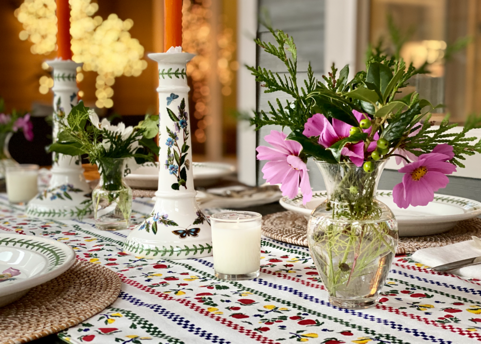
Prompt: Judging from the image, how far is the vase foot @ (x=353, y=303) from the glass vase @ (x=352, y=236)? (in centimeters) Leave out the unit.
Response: 6.1

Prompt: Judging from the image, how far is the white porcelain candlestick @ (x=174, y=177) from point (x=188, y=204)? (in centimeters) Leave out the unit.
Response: 3.5

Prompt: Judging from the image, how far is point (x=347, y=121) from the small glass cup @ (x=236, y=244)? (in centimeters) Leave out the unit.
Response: 17.6

